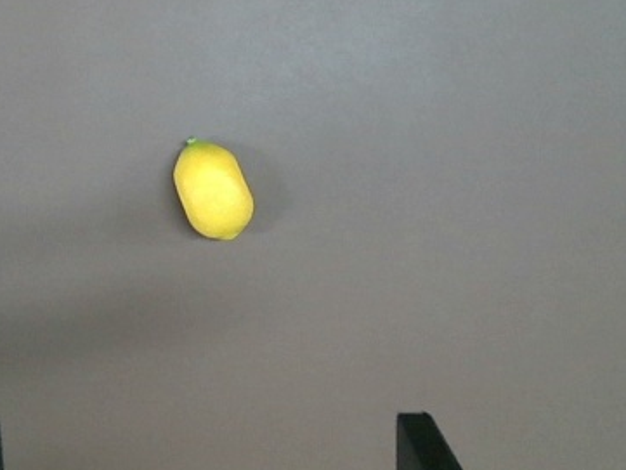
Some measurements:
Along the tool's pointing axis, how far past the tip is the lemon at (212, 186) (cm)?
39.3 centimetres

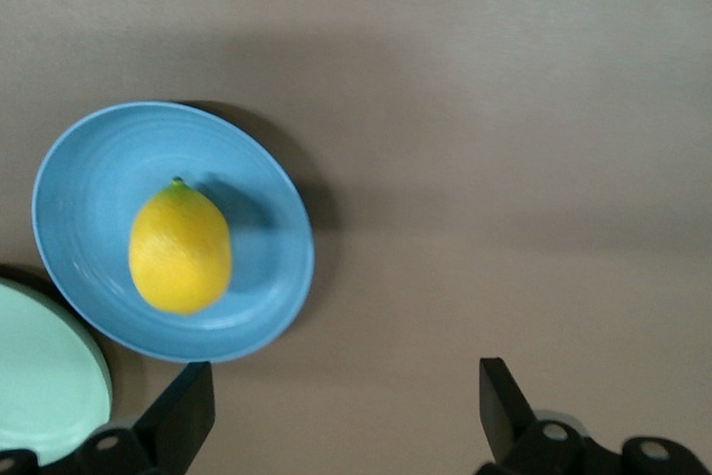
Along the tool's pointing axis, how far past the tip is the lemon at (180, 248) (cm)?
11.9 centimetres

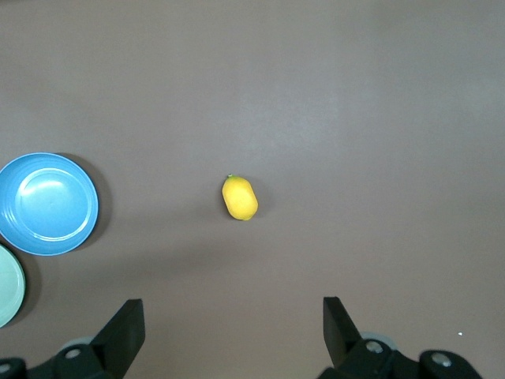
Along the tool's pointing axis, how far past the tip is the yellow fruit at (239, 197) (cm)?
39.8 centimetres

